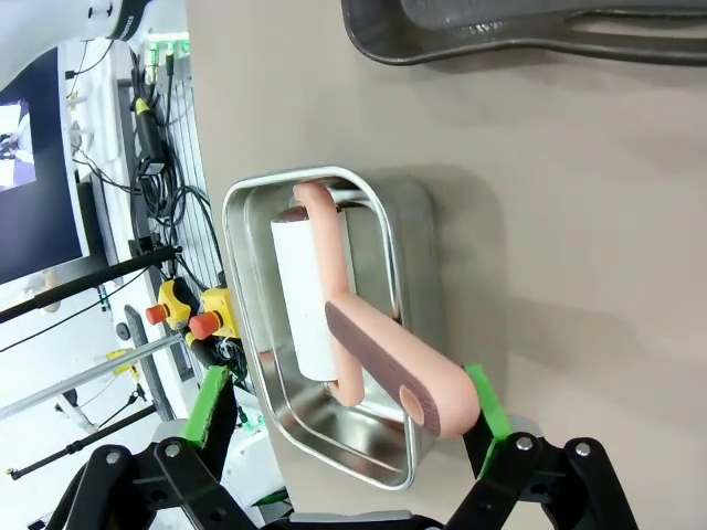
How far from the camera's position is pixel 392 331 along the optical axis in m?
0.156

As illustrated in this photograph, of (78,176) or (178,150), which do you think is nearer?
(178,150)

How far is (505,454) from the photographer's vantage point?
89 millimetres

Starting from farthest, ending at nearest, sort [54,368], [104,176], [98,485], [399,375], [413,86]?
[54,368]
[104,176]
[413,86]
[399,375]
[98,485]

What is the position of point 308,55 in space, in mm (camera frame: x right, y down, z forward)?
(-30, -138, 230)

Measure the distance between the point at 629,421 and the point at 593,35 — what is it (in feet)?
0.588

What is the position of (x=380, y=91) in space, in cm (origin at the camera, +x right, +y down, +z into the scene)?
(1.4, -10.0, 20.7)

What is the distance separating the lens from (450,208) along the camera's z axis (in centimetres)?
20.1

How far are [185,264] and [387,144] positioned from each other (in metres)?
0.653

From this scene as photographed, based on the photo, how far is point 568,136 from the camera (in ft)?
0.495

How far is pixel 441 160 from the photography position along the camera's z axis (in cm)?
19.6

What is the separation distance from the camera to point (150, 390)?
1.109m

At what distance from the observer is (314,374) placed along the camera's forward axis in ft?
0.790

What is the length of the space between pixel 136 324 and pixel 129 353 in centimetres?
19.6

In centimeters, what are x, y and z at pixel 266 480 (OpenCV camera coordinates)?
(-16.0, 37.8, 64.3)

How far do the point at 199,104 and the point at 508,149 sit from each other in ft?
0.914

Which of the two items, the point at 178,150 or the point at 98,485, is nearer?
the point at 98,485

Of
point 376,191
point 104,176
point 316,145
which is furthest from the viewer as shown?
point 104,176

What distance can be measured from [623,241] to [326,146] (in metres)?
0.179

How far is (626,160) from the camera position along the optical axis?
0.137 metres

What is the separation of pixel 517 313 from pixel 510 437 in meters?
0.109

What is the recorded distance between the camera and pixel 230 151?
31.2cm
